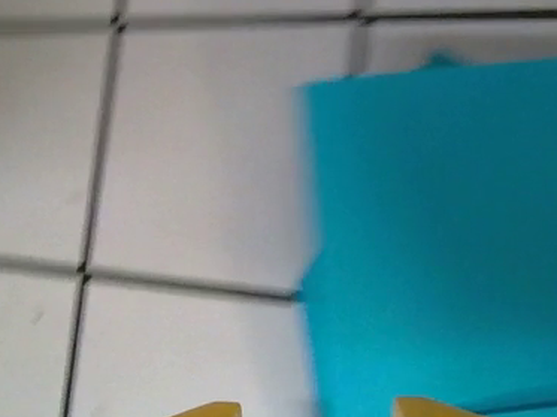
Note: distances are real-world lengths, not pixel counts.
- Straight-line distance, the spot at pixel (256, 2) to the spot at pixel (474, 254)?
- Approximately 12.3 centimeters.
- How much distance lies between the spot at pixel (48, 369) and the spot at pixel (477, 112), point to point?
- Approximately 18.3 centimeters.
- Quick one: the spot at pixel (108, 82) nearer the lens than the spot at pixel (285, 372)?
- No.
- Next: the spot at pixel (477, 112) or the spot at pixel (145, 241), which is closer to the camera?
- The spot at pixel (477, 112).
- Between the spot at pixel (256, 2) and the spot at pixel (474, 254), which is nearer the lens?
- The spot at pixel (474, 254).
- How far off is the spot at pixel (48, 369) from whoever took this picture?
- Approximately 23.0 centimeters.
